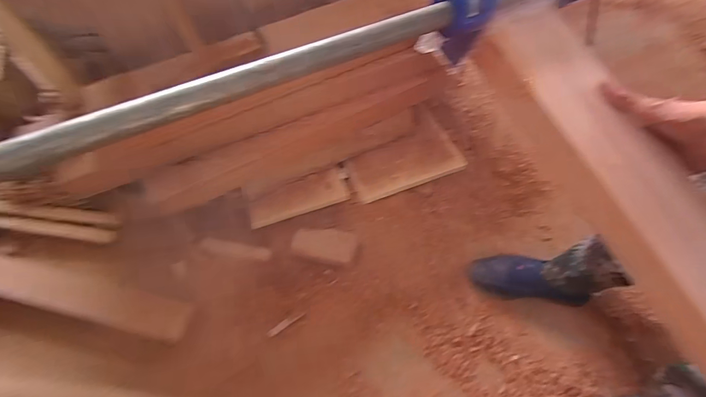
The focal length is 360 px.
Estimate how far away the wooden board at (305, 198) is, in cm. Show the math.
Edge pixels: (248, 212), (346, 181)
Physical size ≈ 26.6 cm
Size in the image = √((346 − 248)² + (212 − 181)²) = 103 px
Depth = focal length × physical size ÷ size in the image = 360 × 26.6 ÷ 103 = 93.0 cm
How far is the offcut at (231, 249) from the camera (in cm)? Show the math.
Edge pixels: (198, 243), (271, 256)
Physical size ≈ 18.2 cm
Size in the image = √((271 − 198)² + (256 − 243)²) = 74 px
Depth = focal length × physical size ÷ size in the image = 360 × 18.2 ÷ 74 = 88.5 cm
